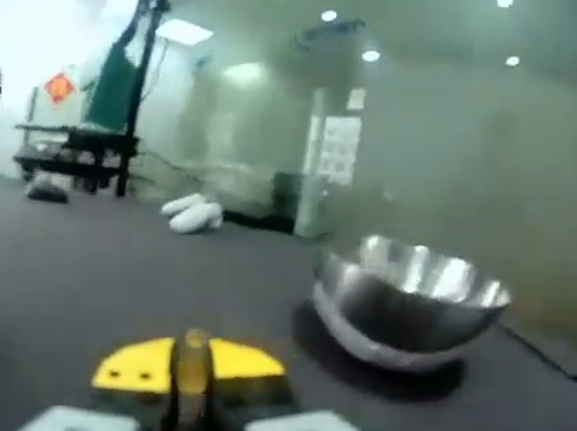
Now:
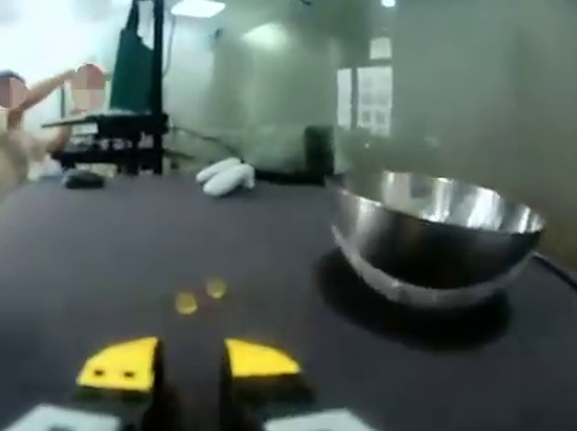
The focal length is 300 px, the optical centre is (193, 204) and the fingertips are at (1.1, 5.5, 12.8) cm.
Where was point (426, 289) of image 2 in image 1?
[400, 352]
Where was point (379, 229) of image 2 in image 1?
[363, 295]
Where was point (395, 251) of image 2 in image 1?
[375, 316]
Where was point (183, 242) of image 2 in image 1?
[154, 278]
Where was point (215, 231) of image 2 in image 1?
[186, 270]
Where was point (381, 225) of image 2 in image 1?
[364, 291]
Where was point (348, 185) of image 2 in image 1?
[334, 248]
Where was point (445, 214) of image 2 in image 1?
[418, 280]
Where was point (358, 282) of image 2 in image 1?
[328, 336]
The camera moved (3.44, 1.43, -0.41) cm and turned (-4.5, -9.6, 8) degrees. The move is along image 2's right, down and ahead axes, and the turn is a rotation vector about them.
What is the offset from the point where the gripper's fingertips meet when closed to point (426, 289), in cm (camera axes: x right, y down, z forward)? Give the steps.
Match in image 1: (400, 352)
Lens distortion: too large to triangulate
Estimated depth ≈ 13.3 cm
Right of the camera ≈ 13.9 cm
Down from the camera ≈ 5.1 cm
Offset = (right, down, depth) − fingertips = (13.9, 5.1, 13.3) − (1.1, 5.5, 12.8) = (12.8, -0.4, 0.5) cm
Between the fingers? no
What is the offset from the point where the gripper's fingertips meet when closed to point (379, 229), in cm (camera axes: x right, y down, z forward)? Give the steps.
Match in image 1: (363, 295)
Lens distortion: too large to triangulate
Estimated depth ≈ 15.2 cm
Right of the camera ≈ 11.0 cm
Down from the camera ≈ 1.5 cm
Offset = (right, down, depth) − fingertips = (11.0, 1.5, 15.2) − (1.1, 5.5, 12.8) = (9.9, -4.0, 2.4) cm
Between the fingers? no
